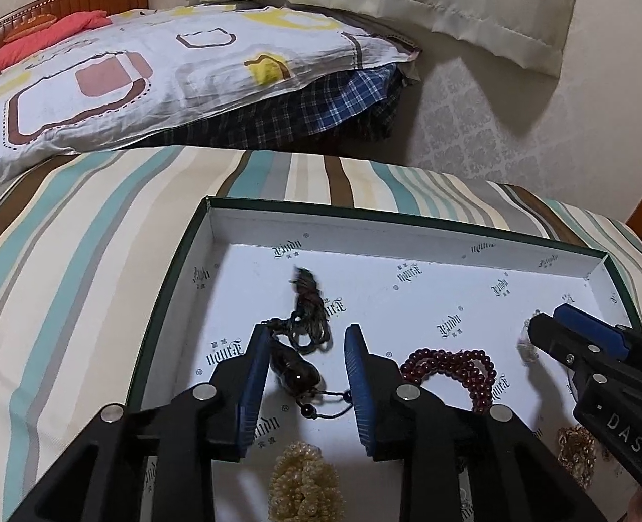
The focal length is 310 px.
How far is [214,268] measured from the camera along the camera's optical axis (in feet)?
0.57

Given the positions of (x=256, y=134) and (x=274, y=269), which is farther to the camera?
(x=256, y=134)

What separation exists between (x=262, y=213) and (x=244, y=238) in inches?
0.91

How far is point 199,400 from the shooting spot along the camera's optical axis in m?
0.07

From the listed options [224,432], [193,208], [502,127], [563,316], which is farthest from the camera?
[502,127]

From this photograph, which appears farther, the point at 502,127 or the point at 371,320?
the point at 502,127

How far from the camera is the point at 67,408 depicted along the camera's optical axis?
0.10 meters

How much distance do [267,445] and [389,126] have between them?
2.968ft

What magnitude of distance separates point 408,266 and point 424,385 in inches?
3.05

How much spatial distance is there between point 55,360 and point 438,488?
0.598 feet

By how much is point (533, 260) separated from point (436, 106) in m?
0.71

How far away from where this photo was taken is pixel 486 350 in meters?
0.16

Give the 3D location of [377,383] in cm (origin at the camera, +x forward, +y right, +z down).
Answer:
(8.7, 1.7, 3.7)

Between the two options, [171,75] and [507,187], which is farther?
[171,75]

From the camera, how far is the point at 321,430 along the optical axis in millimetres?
123

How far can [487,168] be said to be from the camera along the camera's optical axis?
735 mm

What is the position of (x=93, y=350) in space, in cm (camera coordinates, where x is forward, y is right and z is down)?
(12.6, -12.0, 4.9)

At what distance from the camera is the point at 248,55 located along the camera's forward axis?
1.506 ft

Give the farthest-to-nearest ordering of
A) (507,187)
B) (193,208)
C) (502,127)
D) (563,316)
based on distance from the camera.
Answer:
1. (502,127)
2. (507,187)
3. (193,208)
4. (563,316)

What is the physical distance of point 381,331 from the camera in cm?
16.0

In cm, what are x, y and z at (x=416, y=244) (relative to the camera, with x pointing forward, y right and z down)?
(18.6, 6.0, -1.0)

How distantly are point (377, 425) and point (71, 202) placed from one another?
273mm

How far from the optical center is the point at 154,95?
1.190 ft
